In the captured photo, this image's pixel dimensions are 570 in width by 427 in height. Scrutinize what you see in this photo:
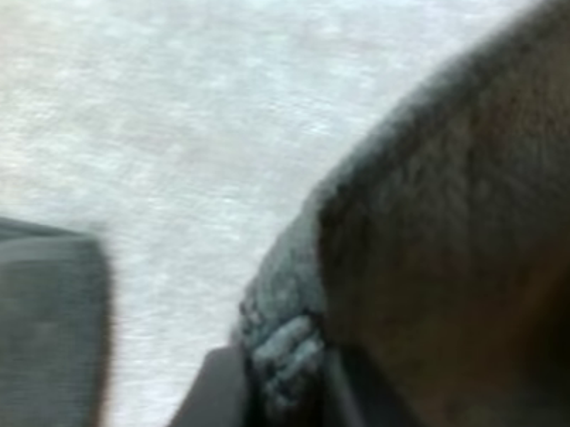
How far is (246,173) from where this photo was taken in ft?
0.95

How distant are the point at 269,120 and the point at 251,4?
0.146 feet

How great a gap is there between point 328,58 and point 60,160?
0.12m

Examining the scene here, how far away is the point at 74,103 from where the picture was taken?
334 mm

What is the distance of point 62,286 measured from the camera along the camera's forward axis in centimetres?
30.7

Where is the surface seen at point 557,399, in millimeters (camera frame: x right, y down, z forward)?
(74, 51, 240)

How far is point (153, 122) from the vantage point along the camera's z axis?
31.3cm

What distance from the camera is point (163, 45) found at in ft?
1.04

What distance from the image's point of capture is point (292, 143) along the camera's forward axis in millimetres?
283

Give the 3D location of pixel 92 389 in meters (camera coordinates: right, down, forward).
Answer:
(-0.067, 0.062, 0.299)

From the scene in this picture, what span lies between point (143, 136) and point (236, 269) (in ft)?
0.22

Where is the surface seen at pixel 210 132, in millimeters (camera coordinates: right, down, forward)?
(-26, -29, 300)

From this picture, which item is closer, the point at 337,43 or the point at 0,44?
the point at 337,43

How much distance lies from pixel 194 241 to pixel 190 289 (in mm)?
17

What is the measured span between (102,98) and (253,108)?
0.226 feet

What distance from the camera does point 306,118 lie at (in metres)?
0.28

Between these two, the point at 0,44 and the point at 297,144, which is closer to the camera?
the point at 297,144

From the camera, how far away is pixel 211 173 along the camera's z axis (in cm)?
29.6

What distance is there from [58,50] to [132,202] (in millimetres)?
78

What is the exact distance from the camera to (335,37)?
0.28 meters
